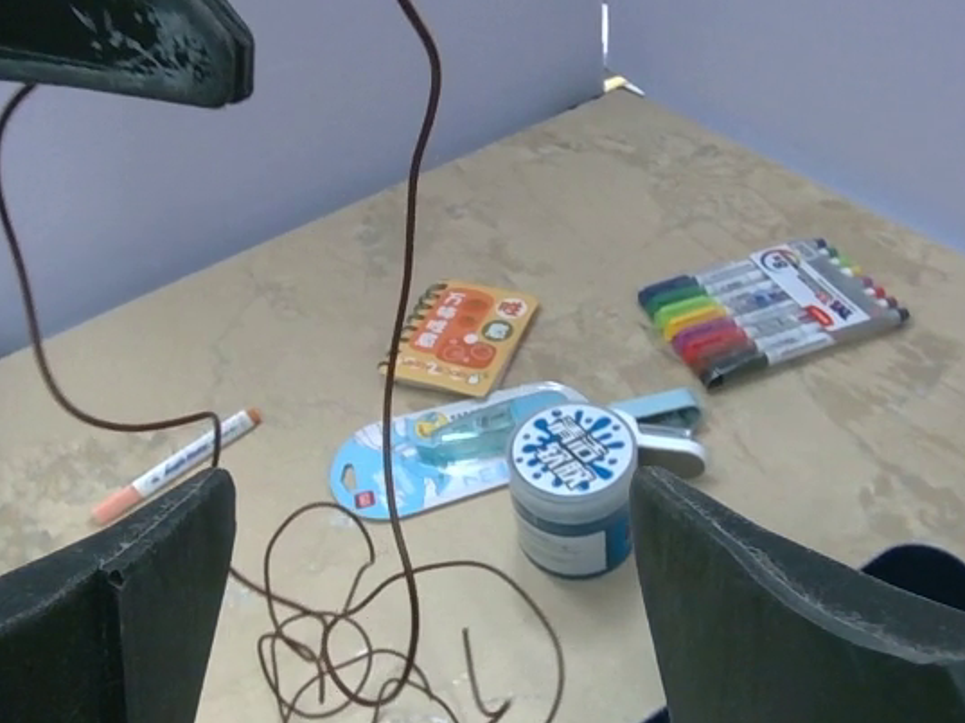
fingertips to the orange notebook under 200mm?
Answer: no
What's the sideways correction so the jaws line up with the marker pack at (750, 315), in mm?
Answer: right 206mm
what's the forward distance to the marker pack at (750, 315) from the fingertips along the gripper's pointing direction
Answer in mm.
Answer: about 280mm
